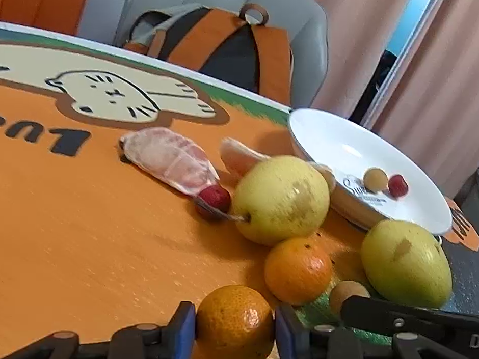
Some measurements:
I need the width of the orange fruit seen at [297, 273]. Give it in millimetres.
40 millimetres
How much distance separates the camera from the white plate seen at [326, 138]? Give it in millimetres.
427 millimetres
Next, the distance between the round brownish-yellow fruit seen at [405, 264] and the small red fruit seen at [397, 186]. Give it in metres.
0.187 metres
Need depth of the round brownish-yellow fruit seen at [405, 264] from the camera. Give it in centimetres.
24.5 centimetres
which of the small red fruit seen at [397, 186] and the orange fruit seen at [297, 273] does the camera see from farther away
the small red fruit
